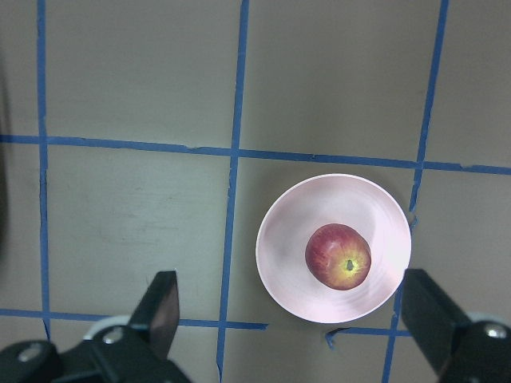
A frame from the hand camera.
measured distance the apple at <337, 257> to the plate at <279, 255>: 9.3 cm
